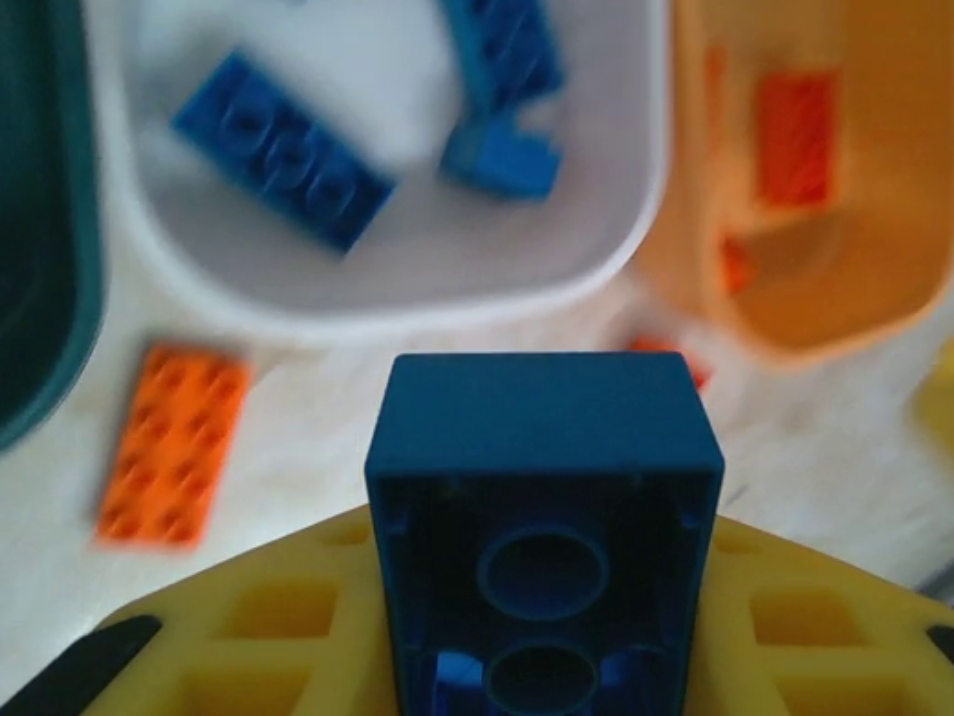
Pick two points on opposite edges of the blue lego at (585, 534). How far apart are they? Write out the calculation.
True size ≈ 2.9 cm
Edges: (376, 534), (709, 534)
Size in pixels = 709 - 376 = 333 px
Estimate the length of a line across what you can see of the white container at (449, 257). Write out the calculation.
True size ≈ 16.3 cm
Edges: (94, 89), (667, 89)
Size in pixels = 667 - 94 = 573 px
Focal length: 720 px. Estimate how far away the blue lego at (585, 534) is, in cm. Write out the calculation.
Distance from the camera = focal length * true size / size in pixels = 720 * 2.9 / 333 = 6.3 cm
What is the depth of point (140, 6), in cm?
21.1
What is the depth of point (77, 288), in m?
0.162
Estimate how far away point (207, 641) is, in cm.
6.0
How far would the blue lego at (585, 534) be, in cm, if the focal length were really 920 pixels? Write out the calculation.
Distance from the camera = focal length * true size / size in pixels = 920 * 2.9 / 333 = 8.0 cm
